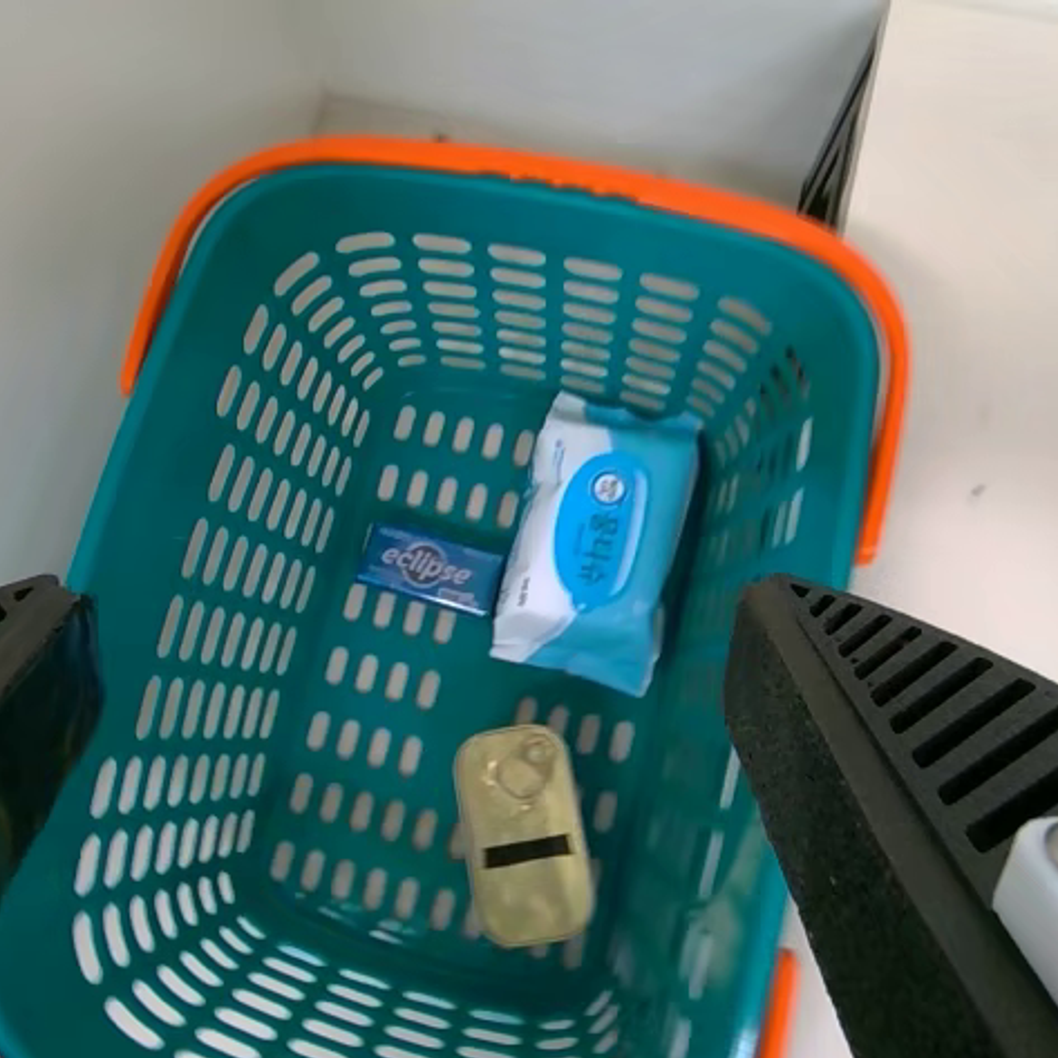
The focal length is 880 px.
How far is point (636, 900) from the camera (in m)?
0.41
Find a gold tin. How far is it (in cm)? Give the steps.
Position in the image: (520, 898)
Edge pixels: (506, 727), (542, 948)
Size in the image = sqrt((542 - 506)^2 + (948 - 727)^2) = 224 px
Real size ≈ 10.2 cm
Depth = focal length * real size / size in the image = 880 * 10.2 / 224 = 40.1 cm
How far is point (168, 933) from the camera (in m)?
0.38
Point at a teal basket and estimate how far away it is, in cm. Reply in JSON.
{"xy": [542, 171], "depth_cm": 33.7}
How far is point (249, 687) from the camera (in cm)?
43.4
